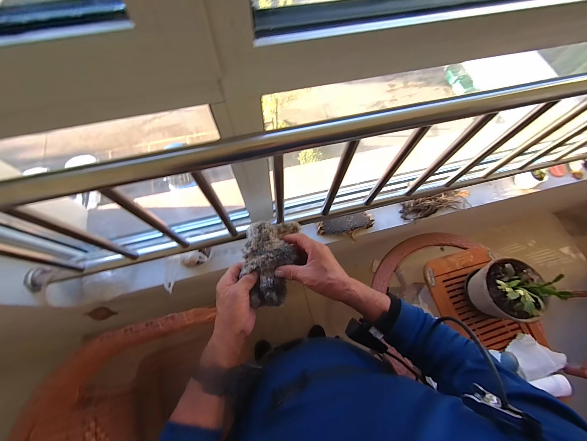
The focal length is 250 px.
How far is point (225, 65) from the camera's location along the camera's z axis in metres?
0.31

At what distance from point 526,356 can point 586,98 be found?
2.425 feet

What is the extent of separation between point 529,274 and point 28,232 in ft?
4.27

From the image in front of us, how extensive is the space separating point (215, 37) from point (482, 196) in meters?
1.06

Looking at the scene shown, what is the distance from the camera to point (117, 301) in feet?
2.83

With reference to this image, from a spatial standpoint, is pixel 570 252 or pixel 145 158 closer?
pixel 145 158

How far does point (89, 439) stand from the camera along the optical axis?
0.73 m

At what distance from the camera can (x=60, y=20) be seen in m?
0.24

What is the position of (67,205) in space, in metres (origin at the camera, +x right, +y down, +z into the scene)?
(-0.719, -0.047, 0.794)

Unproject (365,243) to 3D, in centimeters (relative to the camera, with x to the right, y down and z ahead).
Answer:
(44.9, 14.4, 155.9)

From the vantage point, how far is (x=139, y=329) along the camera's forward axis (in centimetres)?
74.1

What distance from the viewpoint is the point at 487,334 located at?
83.4 cm

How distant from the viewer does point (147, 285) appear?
79.3 cm

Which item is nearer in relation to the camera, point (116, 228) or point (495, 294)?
point (495, 294)

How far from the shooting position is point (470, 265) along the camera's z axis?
91.4 centimetres

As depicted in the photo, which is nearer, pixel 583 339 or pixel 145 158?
pixel 145 158

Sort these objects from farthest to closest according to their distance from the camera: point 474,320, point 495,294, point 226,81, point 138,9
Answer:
1. point 474,320
2. point 495,294
3. point 226,81
4. point 138,9

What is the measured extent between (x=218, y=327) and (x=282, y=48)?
2.023ft

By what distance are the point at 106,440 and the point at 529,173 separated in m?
1.66

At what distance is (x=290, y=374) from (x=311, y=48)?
668 mm

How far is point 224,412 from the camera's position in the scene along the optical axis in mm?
373

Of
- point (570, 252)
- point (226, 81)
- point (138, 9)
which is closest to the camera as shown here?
point (138, 9)

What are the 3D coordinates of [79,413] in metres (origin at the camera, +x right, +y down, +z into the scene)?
(-0.621, 0.559, 0.723)
